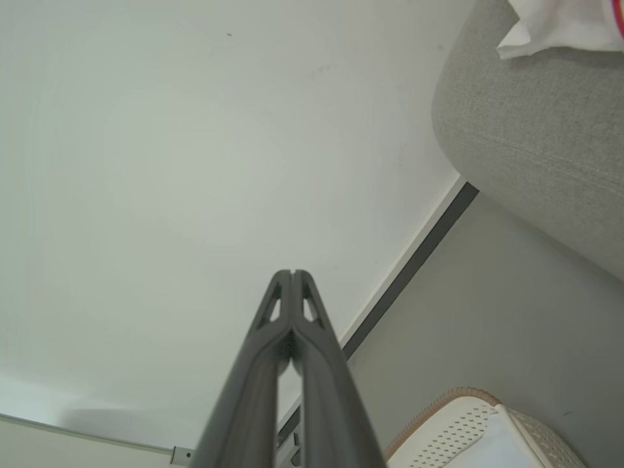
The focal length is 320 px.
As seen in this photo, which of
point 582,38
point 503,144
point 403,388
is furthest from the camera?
point 403,388

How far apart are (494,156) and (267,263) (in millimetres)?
544

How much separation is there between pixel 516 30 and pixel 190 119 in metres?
0.52

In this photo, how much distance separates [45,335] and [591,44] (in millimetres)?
1099

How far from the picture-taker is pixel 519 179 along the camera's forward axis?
275 millimetres

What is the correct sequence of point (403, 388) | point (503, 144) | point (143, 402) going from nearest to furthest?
point (503, 144)
point (403, 388)
point (143, 402)

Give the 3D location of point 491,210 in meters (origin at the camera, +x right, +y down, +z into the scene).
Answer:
(0.374, -0.048, 0.683)

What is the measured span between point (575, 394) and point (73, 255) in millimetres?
949

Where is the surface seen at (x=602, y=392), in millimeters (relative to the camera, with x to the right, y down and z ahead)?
(378, 205, 397)

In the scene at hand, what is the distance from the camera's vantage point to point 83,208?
0.63 m

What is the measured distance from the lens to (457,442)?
46.9cm

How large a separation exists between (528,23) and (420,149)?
1.537 feet

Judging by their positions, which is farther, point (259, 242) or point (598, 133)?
point (259, 242)

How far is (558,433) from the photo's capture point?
1.371 ft

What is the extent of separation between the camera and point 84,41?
0.51m

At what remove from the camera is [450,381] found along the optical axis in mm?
605

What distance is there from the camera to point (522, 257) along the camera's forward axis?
0.58 metres

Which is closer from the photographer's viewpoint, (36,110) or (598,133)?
(598,133)

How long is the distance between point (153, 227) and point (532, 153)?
0.66 metres

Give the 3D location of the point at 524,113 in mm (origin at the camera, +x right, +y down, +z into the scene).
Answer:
(161, -92, 253)

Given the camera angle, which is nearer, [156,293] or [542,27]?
[542,27]

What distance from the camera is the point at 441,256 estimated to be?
2.516ft

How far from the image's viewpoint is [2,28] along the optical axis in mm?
480
